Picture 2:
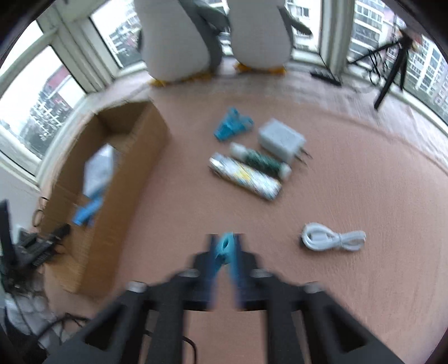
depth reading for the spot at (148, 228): 191 millimetres.
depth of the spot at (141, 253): 181 millimetres.
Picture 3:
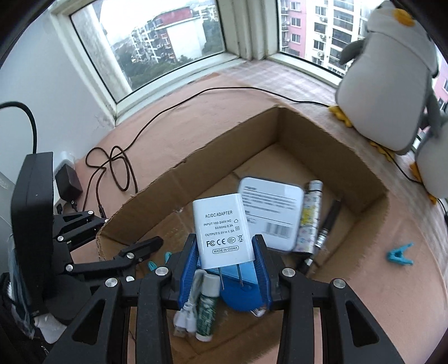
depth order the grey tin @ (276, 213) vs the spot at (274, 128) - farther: The spot at (274, 128).
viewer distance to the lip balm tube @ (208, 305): 134 millimetres.
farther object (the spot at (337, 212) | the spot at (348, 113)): The spot at (348, 113).
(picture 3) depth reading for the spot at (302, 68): 329 millimetres.
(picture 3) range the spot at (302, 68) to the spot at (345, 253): 442 millimetres.
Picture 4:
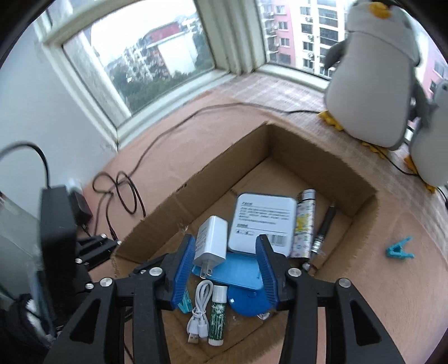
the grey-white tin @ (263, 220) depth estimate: 177 millimetres.
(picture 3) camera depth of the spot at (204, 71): 376 millimetres.
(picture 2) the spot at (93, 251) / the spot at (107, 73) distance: 619 millimetres.
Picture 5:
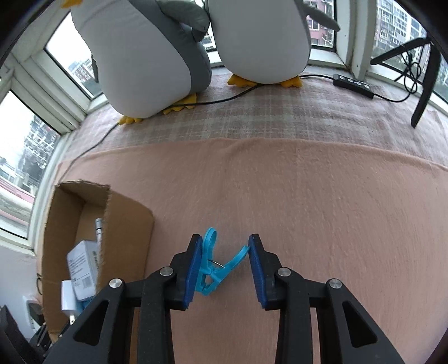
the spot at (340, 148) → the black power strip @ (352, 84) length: 133 millimetres.
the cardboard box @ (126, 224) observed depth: 123 millimetres.
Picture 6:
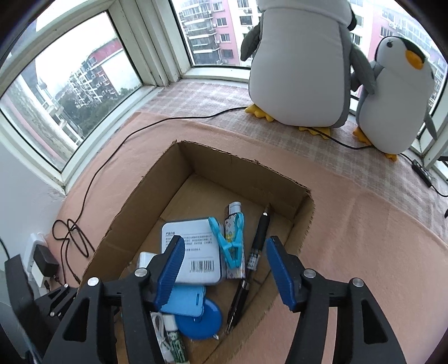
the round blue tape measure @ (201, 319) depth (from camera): 141 millimetres.
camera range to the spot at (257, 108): 279 millimetres.
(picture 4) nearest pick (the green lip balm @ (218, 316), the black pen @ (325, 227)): The green lip balm.
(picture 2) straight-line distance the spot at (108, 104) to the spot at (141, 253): 433 millimetres.
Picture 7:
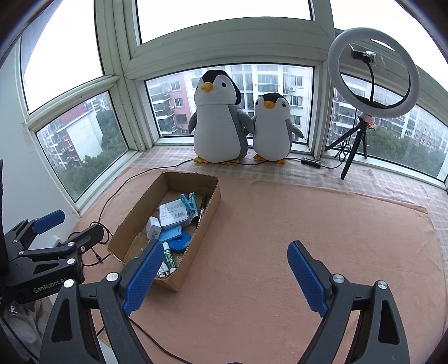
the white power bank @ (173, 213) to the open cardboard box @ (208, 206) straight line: 91 millimetres.
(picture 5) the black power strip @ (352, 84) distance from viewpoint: 161 millimetres.
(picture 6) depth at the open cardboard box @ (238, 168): 178 millimetres.
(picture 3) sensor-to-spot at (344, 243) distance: 148 millimetres.
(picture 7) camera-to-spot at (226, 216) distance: 399 millimetres.
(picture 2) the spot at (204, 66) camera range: 272 millimetres.
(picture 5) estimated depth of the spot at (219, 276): 113 millimetres.
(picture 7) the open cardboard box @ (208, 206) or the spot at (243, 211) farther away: The spot at (243, 211).
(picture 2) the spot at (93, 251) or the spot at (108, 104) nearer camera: The spot at (93, 251).
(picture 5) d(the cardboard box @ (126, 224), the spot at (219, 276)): 84 millimetres.
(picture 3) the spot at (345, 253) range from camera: 128 millimetres.
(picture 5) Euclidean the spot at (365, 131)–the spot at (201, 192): 202 millimetres.
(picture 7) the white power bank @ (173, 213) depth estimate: 379 millimetres.
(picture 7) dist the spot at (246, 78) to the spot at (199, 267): 557 millimetres.
